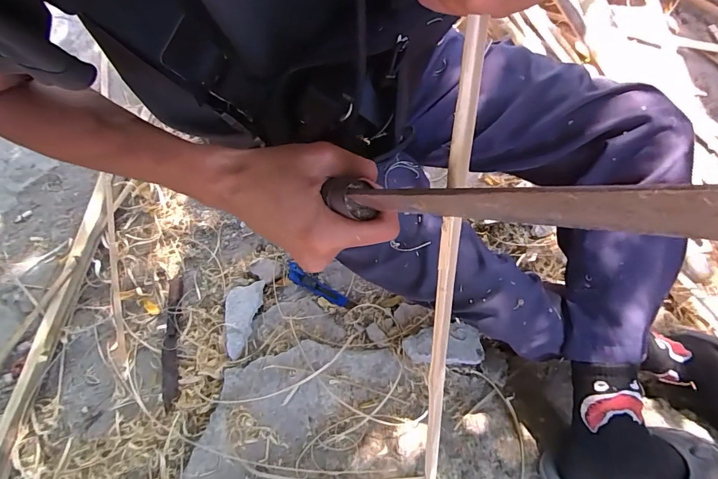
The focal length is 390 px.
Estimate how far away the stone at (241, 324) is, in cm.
72.8
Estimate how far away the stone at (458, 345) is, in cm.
69.9
